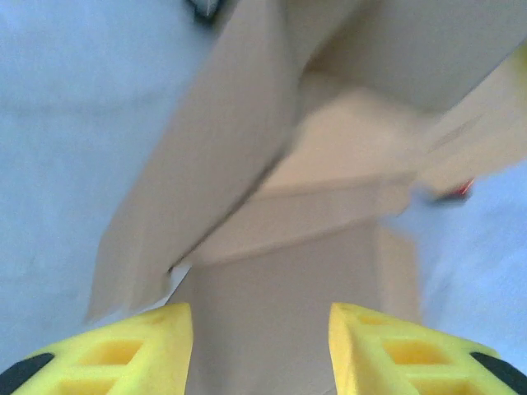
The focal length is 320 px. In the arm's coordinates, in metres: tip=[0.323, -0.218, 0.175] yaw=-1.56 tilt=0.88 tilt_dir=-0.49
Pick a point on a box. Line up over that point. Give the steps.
Box: pixel (288, 288)
Spot straight below the gripper: (148, 305)
Offset right in the picture ≈ 0.114 m
Offset up in the picture ≈ 0.012 m
Picture right, in the arm's axes = (cos(yaw), sin(yaw)) = (cos(-1.56), sin(-1.56)) = (0.011, -1.000)
Picture up, in the arm's axes = (-sin(yaw), cos(yaw)) = (1.000, 0.011)
Move = offset right × picture right + offset up × picture up = 0.114 × (0.011, -1.000) + 0.012 × (1.000, 0.011) = (0.013, -0.114) m
Goal = tip + move = (0.323, -0.218) + (0.013, -0.114) = (0.336, -0.332) m
Distance to move = √(0.013² + (-0.114)²) = 0.115 m
Lined up before moving (within 0.02 m)? 0.115 ≥ 0.02, so no
